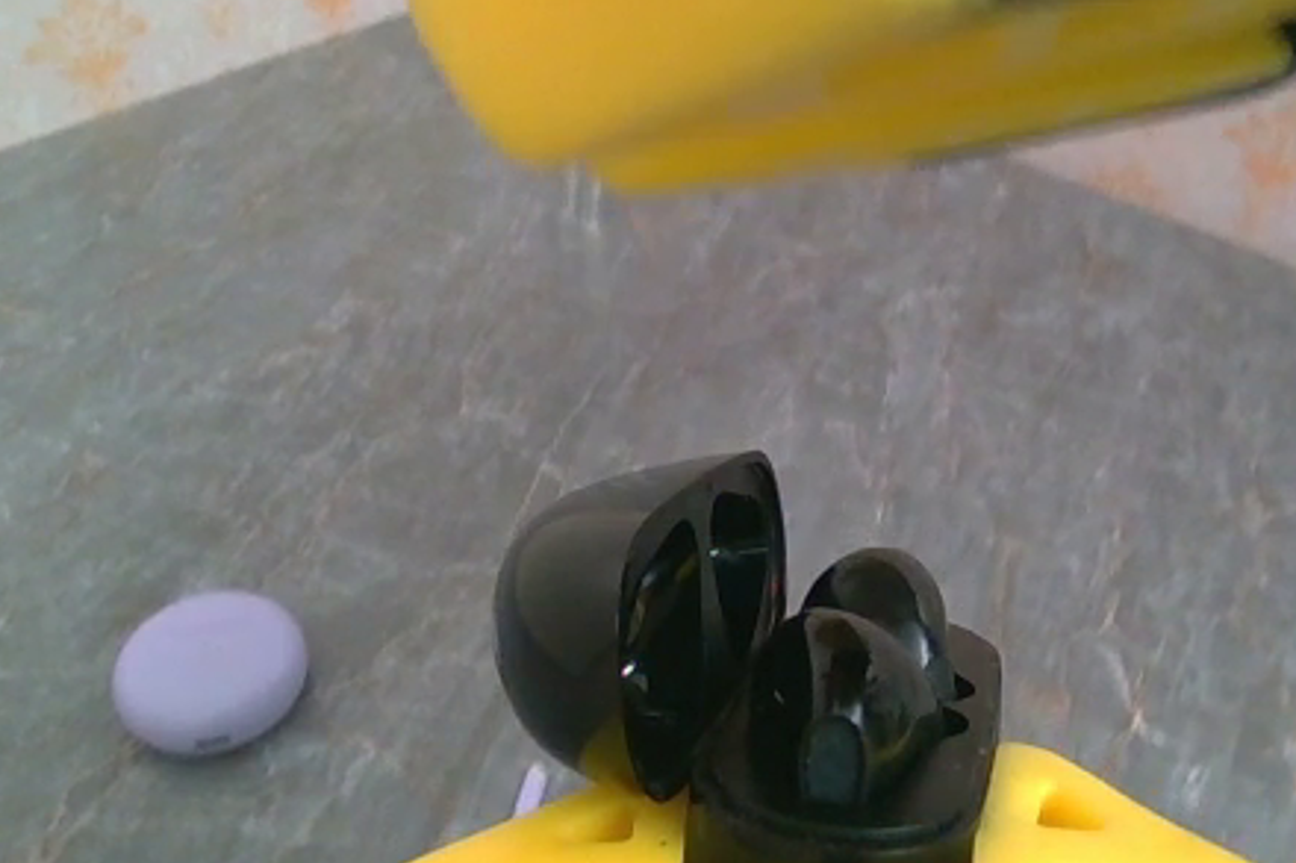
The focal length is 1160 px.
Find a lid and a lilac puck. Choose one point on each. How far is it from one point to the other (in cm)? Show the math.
Lid: pixel (640, 587), depth ≈ 7.6 cm
Lilac puck: pixel (210, 673), depth ≈ 31.5 cm
Difference across the image ≈ 16.5 cm
Depth difference = 31.5 - 7.6 = 23.9 cm
Straight-line distance = √(difference across the image² + depth difference²) = √(16.5² + 23.9²) = 29.0 cm
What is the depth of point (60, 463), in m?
0.393
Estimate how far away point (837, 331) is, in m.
0.512
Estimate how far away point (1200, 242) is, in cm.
61.5
